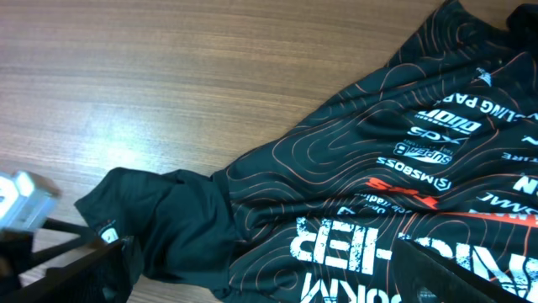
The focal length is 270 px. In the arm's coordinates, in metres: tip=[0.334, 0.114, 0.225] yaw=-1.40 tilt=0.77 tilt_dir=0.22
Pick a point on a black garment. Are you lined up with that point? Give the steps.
Black garment: pixel (404, 164)
Going straight down, the gripper lands at: (277, 249)
Offset right in the picture ≈ 0.156 m
Offset up in the picture ≈ 0.098 m
Picture right, in the arm's axes = (cos(yaw), sin(yaw)) = (cos(-1.40), sin(-1.40)) = (0.170, -0.985)
Picture up, in the arm's axes = (-sin(yaw), cos(yaw)) = (0.985, 0.170)
Move = offset right × picture right + offset up × picture up = 0.156 × (0.170, -0.985) + 0.098 × (0.985, 0.170) = (0.123, -0.137) m
New position = tip + move = (0.334, 0.114) + (0.123, -0.137) = (0.457, -0.023) m
Distance to move = √(0.123² + (-0.137)²) = 0.184 m
Lined up (within 0.02 m)? 0.184 ≥ 0.02, so no
